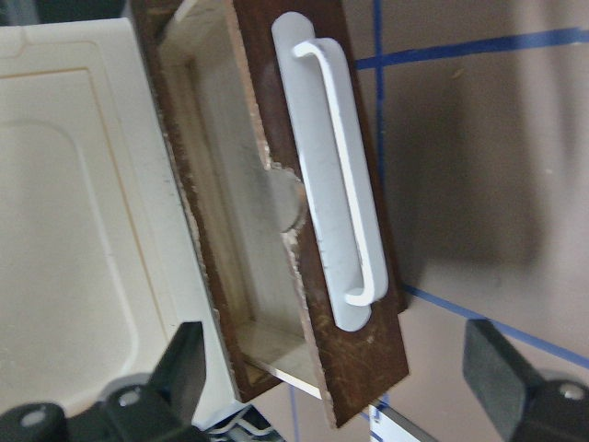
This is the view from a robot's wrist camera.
- Fingertips to the handle, what's the distance?
[1] 7 centimetres
[2] 12 centimetres
- 2
